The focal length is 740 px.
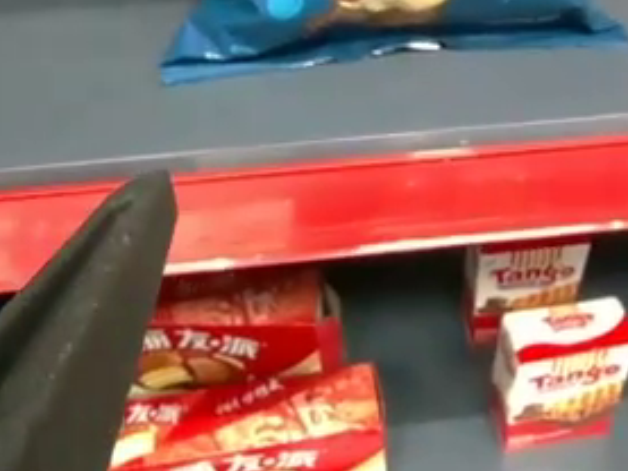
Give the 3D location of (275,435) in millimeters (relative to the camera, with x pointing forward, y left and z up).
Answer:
(530, 25, -140)

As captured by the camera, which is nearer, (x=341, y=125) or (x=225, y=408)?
(x=341, y=125)

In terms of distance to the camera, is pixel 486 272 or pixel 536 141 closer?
pixel 536 141

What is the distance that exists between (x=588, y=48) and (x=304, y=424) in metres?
0.33

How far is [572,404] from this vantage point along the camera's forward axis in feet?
1.85

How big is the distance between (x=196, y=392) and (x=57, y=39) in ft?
0.95

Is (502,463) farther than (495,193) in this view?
Yes

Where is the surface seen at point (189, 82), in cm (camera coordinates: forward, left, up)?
(33.1, 5.3, 6.7)

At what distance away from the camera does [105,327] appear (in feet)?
0.32

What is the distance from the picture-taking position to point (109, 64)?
0.35 metres

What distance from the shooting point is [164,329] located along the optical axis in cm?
60.6

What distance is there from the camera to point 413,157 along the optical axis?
0.29 meters

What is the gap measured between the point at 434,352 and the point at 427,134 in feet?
1.31

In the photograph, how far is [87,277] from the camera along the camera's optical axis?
0.10 meters

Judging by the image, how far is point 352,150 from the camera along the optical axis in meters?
0.29

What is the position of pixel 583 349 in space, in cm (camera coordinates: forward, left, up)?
(52.3, -19.7, -8.4)

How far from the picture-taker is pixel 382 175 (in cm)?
29.3

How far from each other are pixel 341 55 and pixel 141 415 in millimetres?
335

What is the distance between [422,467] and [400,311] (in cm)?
14.7

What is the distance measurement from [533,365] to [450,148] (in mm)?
287

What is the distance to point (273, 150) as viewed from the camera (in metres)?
0.30
